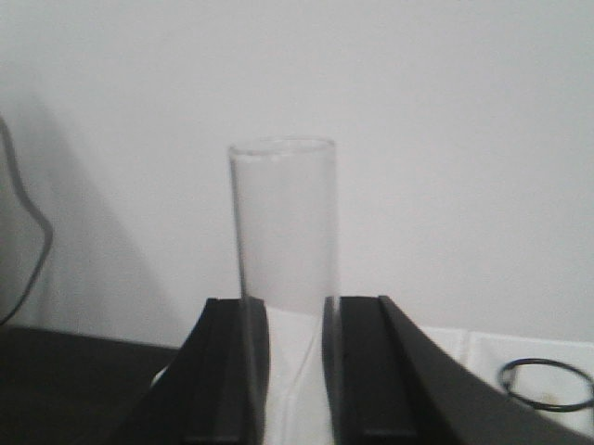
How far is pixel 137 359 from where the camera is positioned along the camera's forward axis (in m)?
0.833

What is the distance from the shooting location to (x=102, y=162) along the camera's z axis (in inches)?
32.72

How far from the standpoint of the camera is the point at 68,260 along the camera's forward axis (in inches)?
36.07

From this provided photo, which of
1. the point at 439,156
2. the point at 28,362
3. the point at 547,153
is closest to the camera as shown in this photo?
the point at 547,153

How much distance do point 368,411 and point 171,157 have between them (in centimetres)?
74.9

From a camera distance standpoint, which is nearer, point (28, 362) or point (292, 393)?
point (292, 393)

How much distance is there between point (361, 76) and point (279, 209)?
0.573m

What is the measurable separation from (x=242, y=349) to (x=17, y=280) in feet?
3.443

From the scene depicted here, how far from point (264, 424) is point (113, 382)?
0.764m

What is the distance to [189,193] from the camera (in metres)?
0.786

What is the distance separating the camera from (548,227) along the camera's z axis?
1.896 ft

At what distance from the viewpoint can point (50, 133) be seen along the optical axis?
862mm

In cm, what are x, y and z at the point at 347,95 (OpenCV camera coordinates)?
(7.5, -16.0, 65.1)

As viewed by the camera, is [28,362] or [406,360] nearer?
[406,360]

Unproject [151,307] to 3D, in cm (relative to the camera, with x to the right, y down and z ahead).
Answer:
(-26.7, 18.5, 86.3)

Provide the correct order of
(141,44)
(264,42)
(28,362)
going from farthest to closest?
(28,362) > (141,44) > (264,42)

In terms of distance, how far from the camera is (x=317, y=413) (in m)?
0.105

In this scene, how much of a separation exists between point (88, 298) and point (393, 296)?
60.1 cm

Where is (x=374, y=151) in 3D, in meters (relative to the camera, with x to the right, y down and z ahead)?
(0.113, -0.081, 0.649)

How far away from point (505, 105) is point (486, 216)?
145mm

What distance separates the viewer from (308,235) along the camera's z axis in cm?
10.7

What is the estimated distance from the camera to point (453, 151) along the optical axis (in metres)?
0.617

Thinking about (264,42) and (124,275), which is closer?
(264,42)
